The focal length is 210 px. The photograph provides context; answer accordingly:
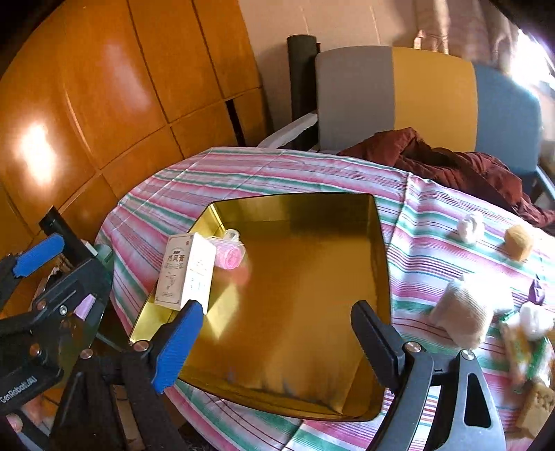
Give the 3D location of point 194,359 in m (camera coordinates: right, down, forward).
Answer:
(-0.101, 0.143, 0.221)

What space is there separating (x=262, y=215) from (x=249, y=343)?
21.1 cm

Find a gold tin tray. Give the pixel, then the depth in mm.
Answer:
(298, 278), 275 mm

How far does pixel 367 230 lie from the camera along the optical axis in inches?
11.76

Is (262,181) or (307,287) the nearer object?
(307,287)

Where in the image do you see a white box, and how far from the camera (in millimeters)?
(186, 274), 234 millimeters

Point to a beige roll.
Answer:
[465, 312]

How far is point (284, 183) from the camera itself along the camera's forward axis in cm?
44.8

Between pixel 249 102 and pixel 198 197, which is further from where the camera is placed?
pixel 249 102

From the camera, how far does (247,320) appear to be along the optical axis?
248 millimetres

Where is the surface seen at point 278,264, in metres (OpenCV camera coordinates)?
(0.003, 0.029, 0.297)

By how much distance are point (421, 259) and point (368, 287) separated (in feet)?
0.311

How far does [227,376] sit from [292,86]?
1.238 meters

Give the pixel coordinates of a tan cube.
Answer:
[519, 241]

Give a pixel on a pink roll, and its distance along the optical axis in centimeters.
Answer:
[231, 255], 29.6 centimeters

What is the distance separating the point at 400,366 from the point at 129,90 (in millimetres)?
1063

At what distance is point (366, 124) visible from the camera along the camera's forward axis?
0.776m

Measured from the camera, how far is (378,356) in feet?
0.245

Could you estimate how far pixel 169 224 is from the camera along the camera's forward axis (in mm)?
452

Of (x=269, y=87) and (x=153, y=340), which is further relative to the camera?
(x=269, y=87)

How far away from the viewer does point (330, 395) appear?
0.166 meters

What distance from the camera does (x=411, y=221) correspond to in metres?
0.302
